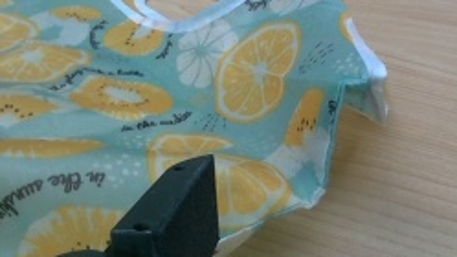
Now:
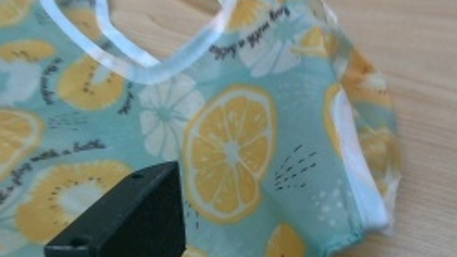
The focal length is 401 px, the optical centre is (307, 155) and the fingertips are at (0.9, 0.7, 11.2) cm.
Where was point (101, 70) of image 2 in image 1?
[142, 30]
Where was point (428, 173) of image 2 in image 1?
[410, 120]
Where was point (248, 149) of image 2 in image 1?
[275, 62]
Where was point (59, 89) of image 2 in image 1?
[105, 41]
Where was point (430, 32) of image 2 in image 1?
[413, 28]
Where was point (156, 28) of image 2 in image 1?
[185, 14]
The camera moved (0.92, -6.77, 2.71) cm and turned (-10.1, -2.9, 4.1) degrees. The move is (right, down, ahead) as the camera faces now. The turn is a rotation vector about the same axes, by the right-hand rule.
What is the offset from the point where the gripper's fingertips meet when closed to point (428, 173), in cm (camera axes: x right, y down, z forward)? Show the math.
Same point in image 1: (410, 120)
Lens distortion: small
Corrected for the turn = (410, 120) rotated by (10.1, 2.9, -4.1) degrees = (430, 37)
Shift in y = 37 - 173 = -136 px
Pixels from centre = 37 - 155 = -118 px
Depth = (focal length × move down - pixels from centre × move ahead) / shift = (401 × (-6.77) - (-118) × 2.71) / (-136) = (-2714.77 - (-319.78)) / (-136) = -2394.99 / (-136) = 17.6 cm
Right of the camera = (x - centre x) × depth / focal length = (428 - 307) × 17.6 / 401 = 5.3 cm
Down from the camera = (y - centre y) × depth / focal length = (173 - 155) × 17.6 / 401 = 0.8 cm
Offset = (right, down, depth) - fingertips = (5.3, 0.8, 17.6) - (0.9, 0.7, 11.2) = (4.4, 0.1, 6.4) cm
Between the fingers? no
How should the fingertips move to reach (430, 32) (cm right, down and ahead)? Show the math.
Same point in image 1: (413, 28)
Lens distortion: small
Corrected for the turn = (413, 28) rotated by (10.1, 2.9, -4.1) degrees = (431, -67)
Shift in y = -67 - 32 = -99 px
Pixels from centre = -67 - 155 = -222 px
Depth = (focal length × move down - pixels from centre × move ahead) / shift = (401 × (-6.77) - (-222) × 2.71) / (-99) = (-2714.77 - (-601.62)) / (-99) = -2113.15 / (-99) = 21.3 cm
Right of the camera = (x - centre x) × depth / focal length = (430 - 307) × 21.3 / 401 = 6.5 cm
Down from the camera = (y - centre y) × depth / focal length = (32 - 155) × 21.3 / 401 = -6.5 cm
Offset = (right, down, depth) - fingertips = (6.5, -6.5, 21.3) - (0.9, 0.7, 11.2) = (5.6, -7.2, 10.1) cm
Between the fingers? no
